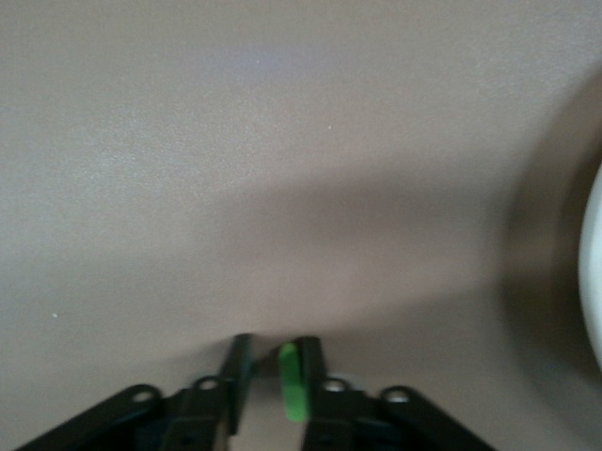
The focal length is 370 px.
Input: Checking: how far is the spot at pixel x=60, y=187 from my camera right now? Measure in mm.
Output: 153 mm
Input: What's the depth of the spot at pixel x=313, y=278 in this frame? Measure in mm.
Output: 153 mm
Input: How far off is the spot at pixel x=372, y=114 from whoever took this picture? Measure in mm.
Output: 144 mm
